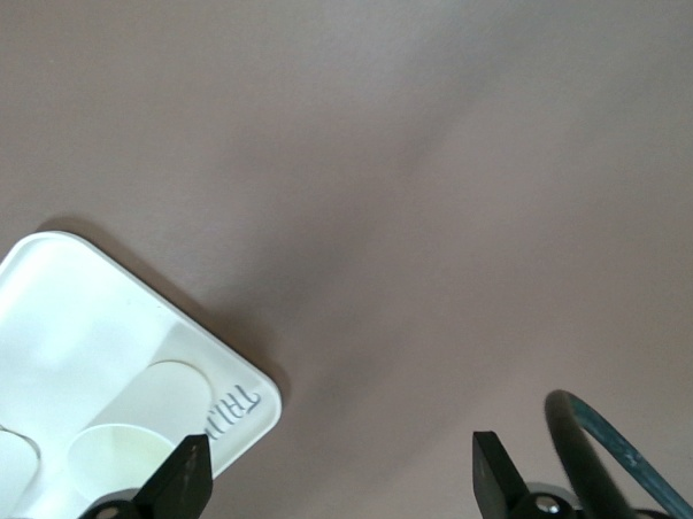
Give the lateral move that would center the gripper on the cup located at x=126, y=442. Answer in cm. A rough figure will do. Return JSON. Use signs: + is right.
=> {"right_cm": -16}
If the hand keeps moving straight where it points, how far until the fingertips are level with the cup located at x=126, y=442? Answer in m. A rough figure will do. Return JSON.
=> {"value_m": 0.14}
